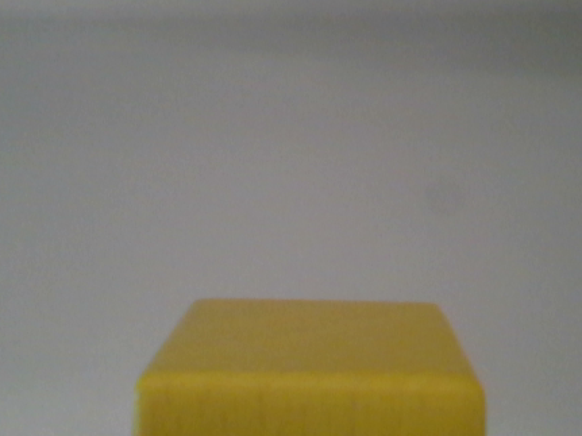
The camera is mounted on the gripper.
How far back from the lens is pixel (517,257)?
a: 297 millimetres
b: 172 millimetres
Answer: a: 297 millimetres
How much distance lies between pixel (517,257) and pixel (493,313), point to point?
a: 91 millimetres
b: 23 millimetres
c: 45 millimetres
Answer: b: 23 millimetres
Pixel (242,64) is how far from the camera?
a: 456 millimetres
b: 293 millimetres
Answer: b: 293 millimetres
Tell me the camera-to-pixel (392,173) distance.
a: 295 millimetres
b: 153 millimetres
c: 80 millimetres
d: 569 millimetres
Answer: a: 295 millimetres
